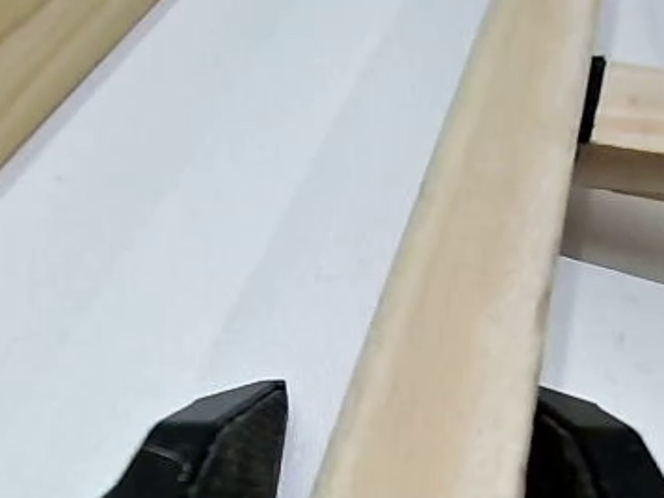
**Question:** What depth does the camera see the surface at (x=547, y=255) at?
**Answer:** about 3.3 inches

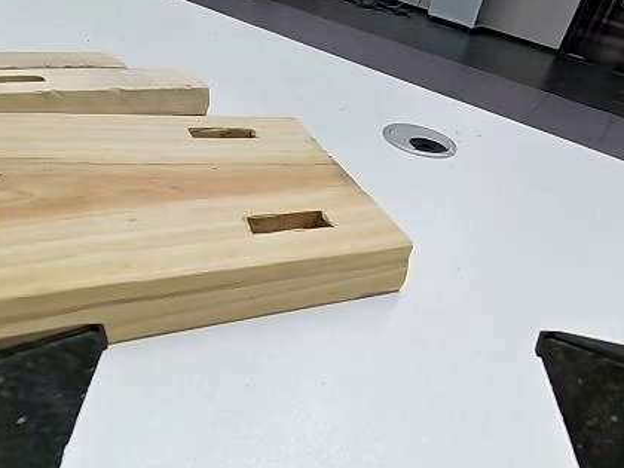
**Question:** What depth does the camera see the surface at (x=528, y=266) at?
**Answer:** about 9.5 inches

